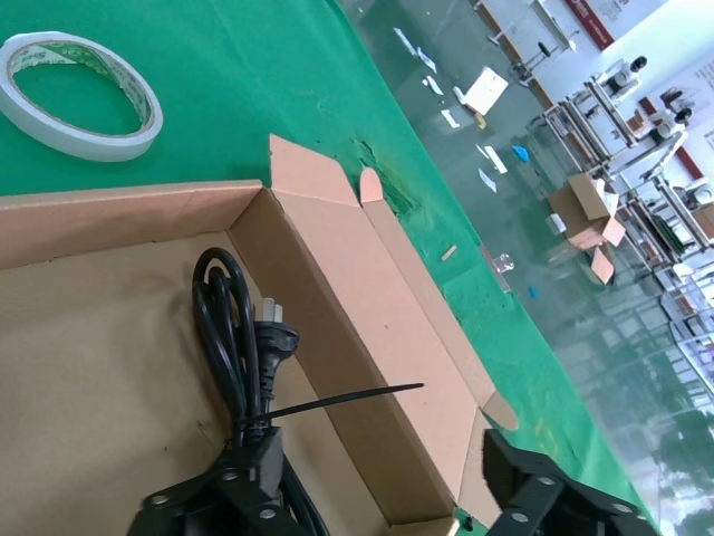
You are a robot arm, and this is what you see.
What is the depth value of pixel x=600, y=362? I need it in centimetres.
Roughly 316.9 cm

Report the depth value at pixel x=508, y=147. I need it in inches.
Roughly 161.7 in

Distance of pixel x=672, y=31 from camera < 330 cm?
No

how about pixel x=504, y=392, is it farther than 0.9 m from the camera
No

